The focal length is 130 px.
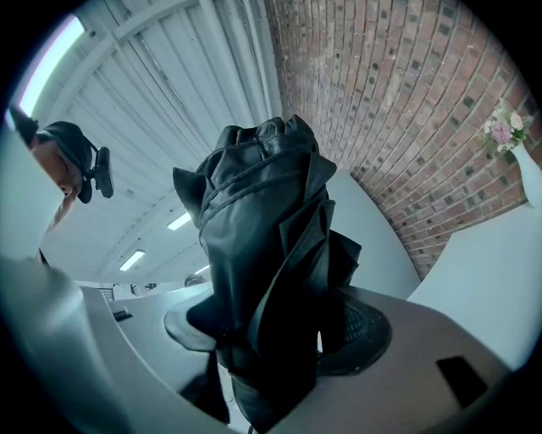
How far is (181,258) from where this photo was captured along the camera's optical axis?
135.49 inches

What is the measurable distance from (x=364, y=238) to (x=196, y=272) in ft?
17.162

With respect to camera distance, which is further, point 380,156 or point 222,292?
point 380,156

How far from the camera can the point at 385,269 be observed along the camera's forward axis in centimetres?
59.9

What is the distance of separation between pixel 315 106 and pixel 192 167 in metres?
1.799

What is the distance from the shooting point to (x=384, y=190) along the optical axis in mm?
686

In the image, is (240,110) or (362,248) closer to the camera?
(362,248)

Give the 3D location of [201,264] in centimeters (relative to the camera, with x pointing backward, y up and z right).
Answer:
(-406.5, -168.1, -252.6)

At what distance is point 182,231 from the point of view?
2.591 m

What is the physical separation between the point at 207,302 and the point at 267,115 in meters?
1.644

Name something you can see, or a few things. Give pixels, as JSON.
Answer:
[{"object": "umbrella", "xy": [263, 254]}]

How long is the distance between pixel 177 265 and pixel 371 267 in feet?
16.382

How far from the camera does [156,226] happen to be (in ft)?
6.299

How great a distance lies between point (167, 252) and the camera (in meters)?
2.846

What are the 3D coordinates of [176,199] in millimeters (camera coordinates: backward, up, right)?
(-1811, 291, -1575)

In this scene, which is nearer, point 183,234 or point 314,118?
point 314,118

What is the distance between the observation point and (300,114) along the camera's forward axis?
1031 millimetres

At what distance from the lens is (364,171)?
774 mm
